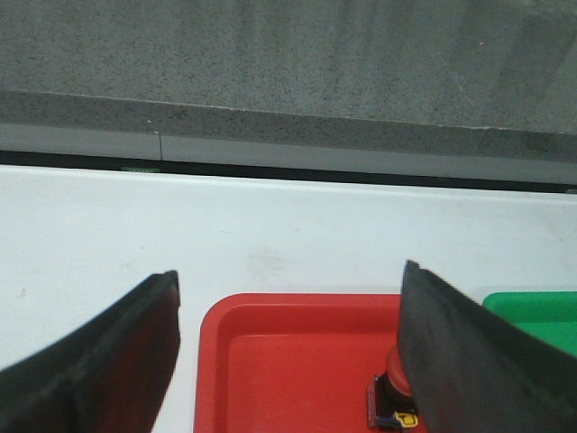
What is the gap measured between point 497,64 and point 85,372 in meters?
0.715

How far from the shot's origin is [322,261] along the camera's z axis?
18.27 inches

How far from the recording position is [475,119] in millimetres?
529

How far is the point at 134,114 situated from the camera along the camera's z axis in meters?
0.476

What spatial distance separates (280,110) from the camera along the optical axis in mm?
490

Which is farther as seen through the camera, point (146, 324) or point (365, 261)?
point (365, 261)

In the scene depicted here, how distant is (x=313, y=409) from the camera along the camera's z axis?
348mm

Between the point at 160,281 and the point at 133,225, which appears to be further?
the point at 133,225

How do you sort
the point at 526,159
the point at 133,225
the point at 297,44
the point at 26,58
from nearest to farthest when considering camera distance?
the point at 133,225, the point at 26,58, the point at 526,159, the point at 297,44

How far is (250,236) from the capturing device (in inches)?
18.78

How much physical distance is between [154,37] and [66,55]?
114 mm

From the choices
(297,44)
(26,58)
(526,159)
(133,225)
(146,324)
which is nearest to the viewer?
(146,324)

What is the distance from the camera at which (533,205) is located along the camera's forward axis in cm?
58.3

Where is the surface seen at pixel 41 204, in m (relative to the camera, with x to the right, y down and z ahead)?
(-0.262, 0.008, 0.472)

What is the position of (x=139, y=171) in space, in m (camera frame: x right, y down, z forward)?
(-0.181, -0.030, 0.535)

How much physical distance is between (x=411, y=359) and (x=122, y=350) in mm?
66

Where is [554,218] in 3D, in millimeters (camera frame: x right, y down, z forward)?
(337, 28, 567)

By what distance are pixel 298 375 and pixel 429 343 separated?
29.3cm

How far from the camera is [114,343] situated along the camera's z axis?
3.12 inches

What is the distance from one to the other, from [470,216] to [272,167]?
0.831 ft

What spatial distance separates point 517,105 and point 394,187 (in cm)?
18.8

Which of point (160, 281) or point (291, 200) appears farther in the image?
point (291, 200)

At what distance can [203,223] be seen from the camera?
1.582 ft
